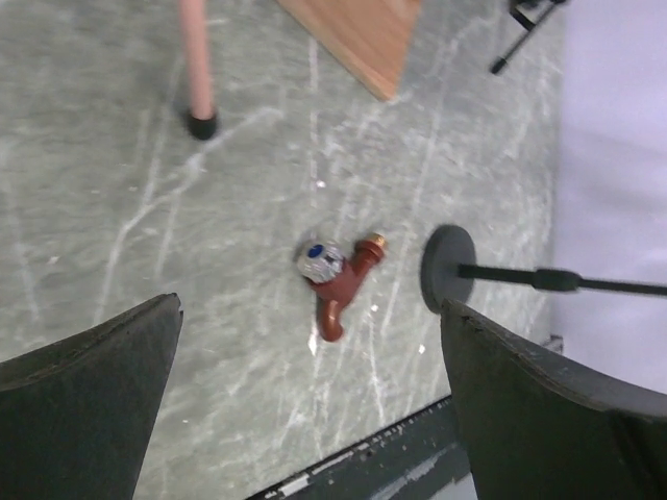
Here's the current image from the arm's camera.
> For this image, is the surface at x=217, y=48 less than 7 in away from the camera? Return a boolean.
false
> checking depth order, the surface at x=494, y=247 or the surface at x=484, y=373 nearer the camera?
the surface at x=484, y=373
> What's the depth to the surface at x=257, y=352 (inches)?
approx. 14.1 in
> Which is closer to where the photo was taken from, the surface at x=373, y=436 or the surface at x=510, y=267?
the surface at x=373, y=436
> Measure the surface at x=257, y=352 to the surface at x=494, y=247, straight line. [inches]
approx. 16.4 in
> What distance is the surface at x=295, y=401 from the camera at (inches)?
approx. 15.4 in
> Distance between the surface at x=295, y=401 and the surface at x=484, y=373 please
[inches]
approx. 12.2 in
